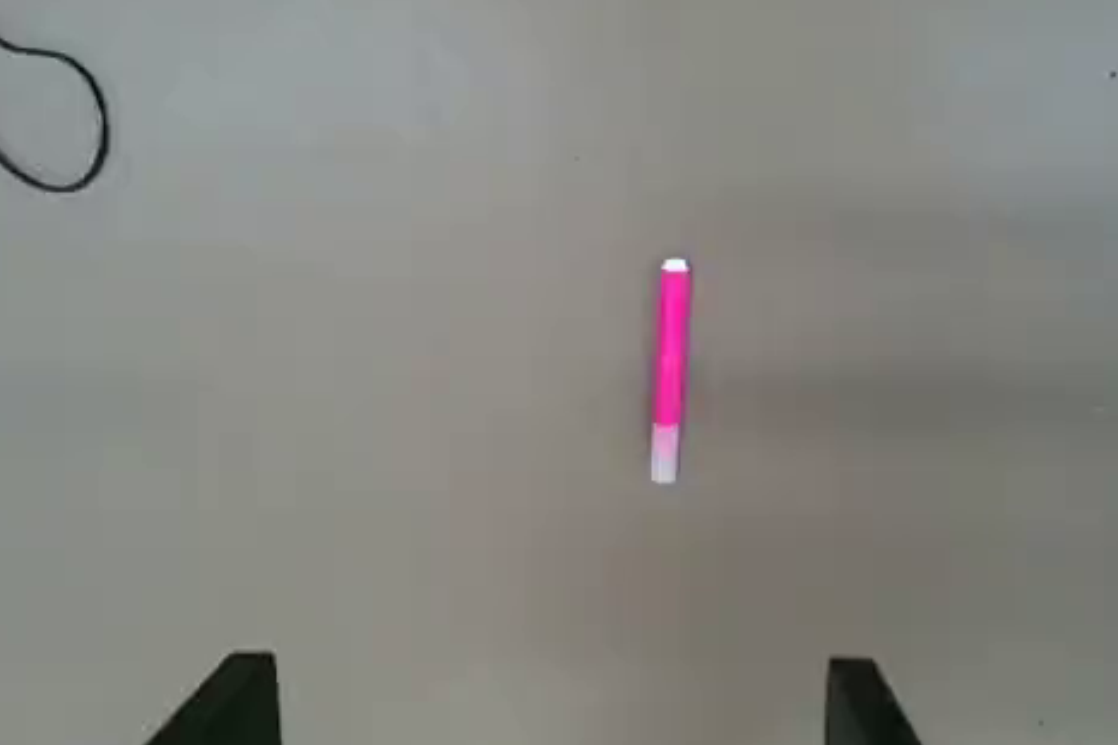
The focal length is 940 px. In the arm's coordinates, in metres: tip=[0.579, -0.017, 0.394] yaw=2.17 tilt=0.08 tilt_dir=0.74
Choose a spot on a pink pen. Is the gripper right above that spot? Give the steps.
Pink pen: pixel (669, 368)
Spot straight below the gripper: (597, 313)
Offset right in the picture ≈ 0.041 m
Offset up in the picture ≈ -0.032 m
Picture right, in the arm's axes = (cos(yaw), sin(yaw)) = (cos(2.17), sin(2.17)) = (-0.564, 0.826)
Picture up, in the arm's axes = (-sin(yaw), cos(yaw)) = (-0.826, -0.564)
Move = offset right × picture right + offset up × picture up = 0.041 × (-0.564, 0.826) + (-0.032) × (-0.826, -0.564) = (0.003, 0.052) m
Target = tip + move = (0.579, -0.017) + (0.003, 0.052) = (0.582, 0.035) m
Distance to move = √(0.003² + 0.052²) = 0.052 m
Lined up (within 0.02 m)? 0.052 ≥ 0.02, so no
